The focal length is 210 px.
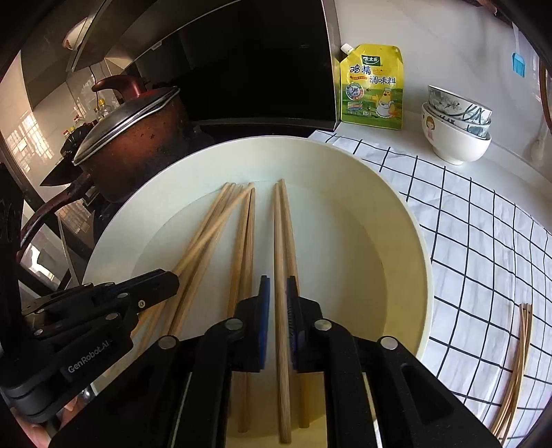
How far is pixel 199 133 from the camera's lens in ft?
0.979

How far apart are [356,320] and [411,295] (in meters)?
0.049

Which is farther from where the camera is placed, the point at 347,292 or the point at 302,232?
the point at 302,232

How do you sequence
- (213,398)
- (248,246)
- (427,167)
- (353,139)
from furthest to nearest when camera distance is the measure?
(353,139), (427,167), (248,246), (213,398)

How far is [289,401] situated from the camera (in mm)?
111

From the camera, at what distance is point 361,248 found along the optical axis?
0.172m

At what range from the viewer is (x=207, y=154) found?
21.9 cm

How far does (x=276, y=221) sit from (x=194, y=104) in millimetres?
483

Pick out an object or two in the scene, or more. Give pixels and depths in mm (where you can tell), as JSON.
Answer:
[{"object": "yellow seasoning pouch", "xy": [372, 85], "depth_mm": 292}, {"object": "black-and-white chequered cloth", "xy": [482, 248]}, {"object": "chopstick", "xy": [281, 242], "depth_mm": 188}]

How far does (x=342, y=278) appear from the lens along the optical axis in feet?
0.526

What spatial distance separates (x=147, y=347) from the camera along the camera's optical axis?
0.146 m

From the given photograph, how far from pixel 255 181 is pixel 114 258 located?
18.8cm

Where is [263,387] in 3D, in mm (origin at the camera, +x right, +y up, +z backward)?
(-9, -106, -120)

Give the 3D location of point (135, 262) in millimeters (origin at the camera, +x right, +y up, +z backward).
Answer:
(-168, -32, -209)

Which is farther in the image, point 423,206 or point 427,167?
point 427,167

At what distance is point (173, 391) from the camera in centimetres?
4.8

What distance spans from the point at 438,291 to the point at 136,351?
291 mm

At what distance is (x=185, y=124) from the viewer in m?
0.246
